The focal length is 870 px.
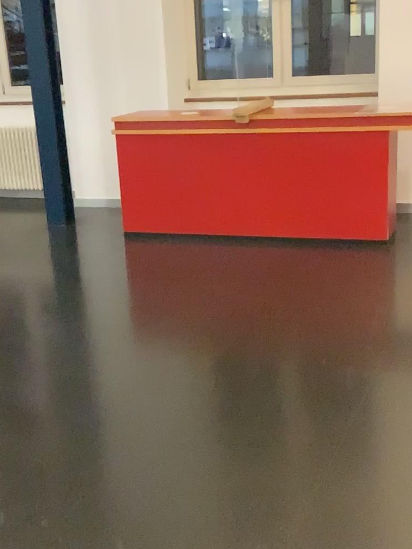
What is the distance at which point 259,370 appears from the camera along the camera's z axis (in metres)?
3.85

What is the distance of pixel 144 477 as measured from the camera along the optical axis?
294cm

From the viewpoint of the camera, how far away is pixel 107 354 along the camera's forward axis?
13.5ft

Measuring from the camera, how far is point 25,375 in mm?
3905

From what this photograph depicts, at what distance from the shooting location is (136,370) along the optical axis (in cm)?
389

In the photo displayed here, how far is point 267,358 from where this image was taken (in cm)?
398
